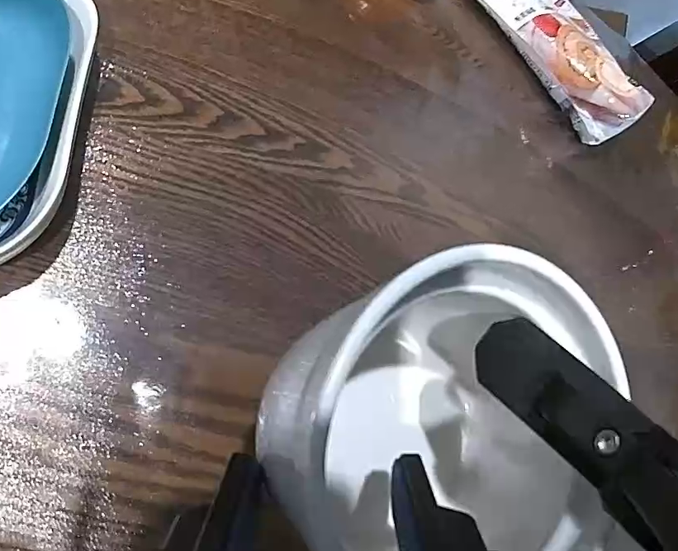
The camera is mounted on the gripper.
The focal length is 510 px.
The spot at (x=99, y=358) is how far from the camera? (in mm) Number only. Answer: 177
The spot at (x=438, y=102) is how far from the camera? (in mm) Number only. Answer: 314
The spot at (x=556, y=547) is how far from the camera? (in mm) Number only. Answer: 110
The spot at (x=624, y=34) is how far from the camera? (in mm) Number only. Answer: 1329
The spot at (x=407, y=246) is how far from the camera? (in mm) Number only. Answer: 265
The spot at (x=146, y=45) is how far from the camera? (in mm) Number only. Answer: 225
